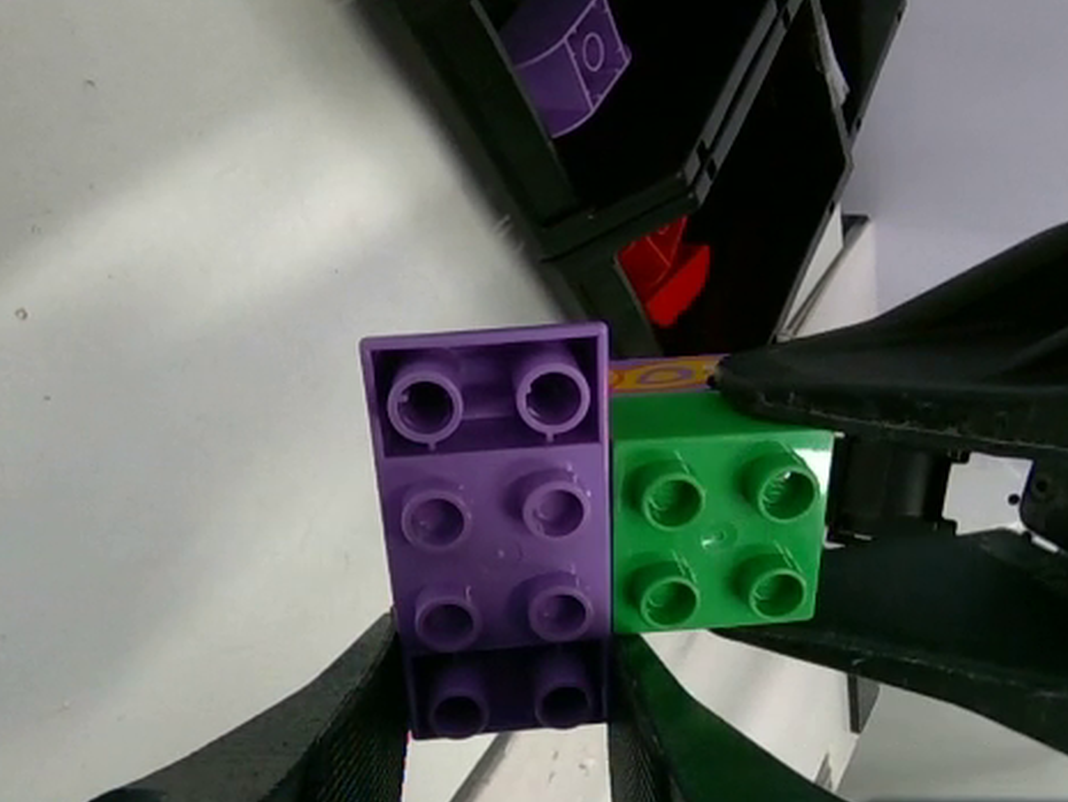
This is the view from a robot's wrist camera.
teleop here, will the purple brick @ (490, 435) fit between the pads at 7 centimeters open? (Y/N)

Y

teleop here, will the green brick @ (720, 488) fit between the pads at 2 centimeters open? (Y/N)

N

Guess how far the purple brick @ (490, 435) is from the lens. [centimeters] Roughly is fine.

12 centimeters

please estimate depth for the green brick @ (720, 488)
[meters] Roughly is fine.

0.12 meters

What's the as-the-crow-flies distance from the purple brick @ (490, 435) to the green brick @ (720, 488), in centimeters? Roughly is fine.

3 centimeters

